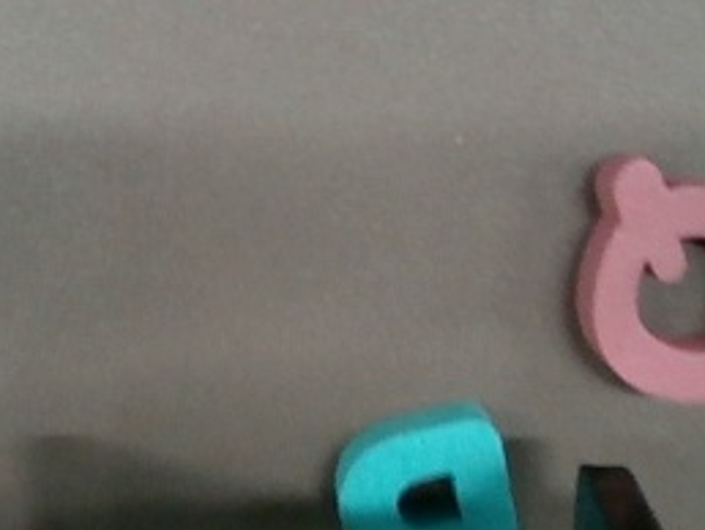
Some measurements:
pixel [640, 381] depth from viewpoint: 6 inches
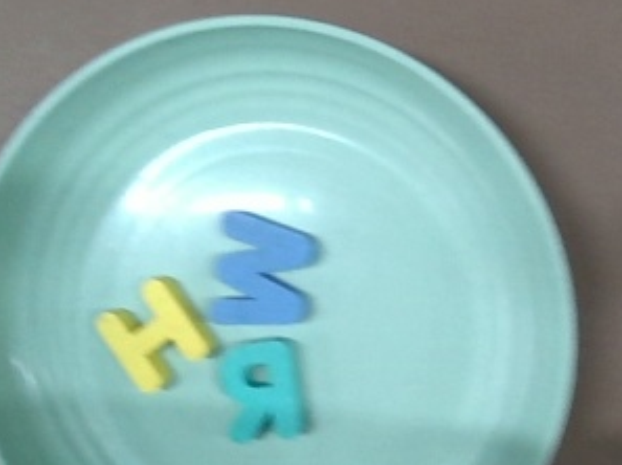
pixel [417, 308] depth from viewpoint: 11 inches
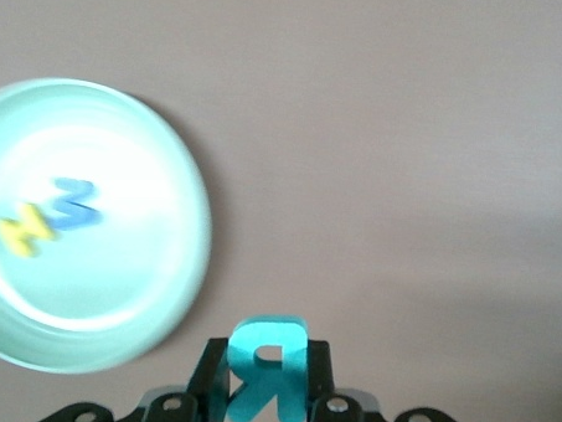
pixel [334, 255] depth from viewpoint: 13 inches
